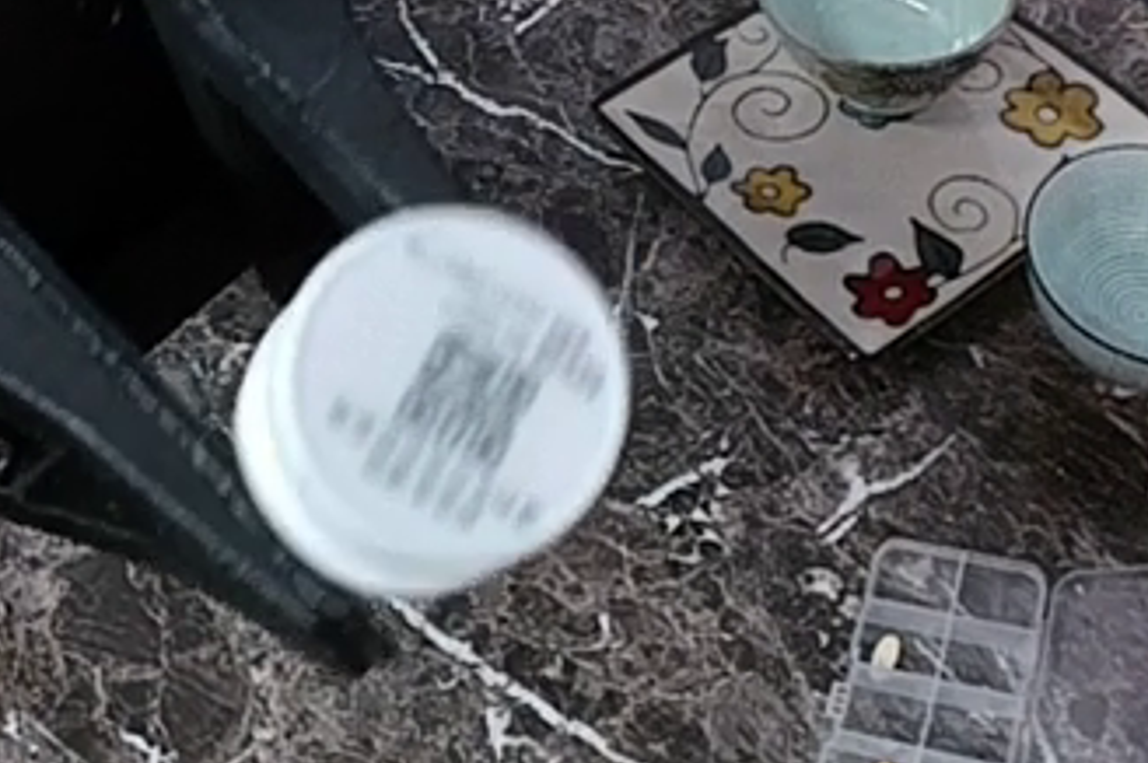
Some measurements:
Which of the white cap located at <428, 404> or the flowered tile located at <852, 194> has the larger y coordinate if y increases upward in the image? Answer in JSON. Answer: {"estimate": "the flowered tile"}
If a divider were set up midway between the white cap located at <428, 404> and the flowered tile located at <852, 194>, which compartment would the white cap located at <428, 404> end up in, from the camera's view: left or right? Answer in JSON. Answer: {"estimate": "left"}
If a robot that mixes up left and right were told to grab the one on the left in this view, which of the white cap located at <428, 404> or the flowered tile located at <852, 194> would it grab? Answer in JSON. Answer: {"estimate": "the flowered tile"}
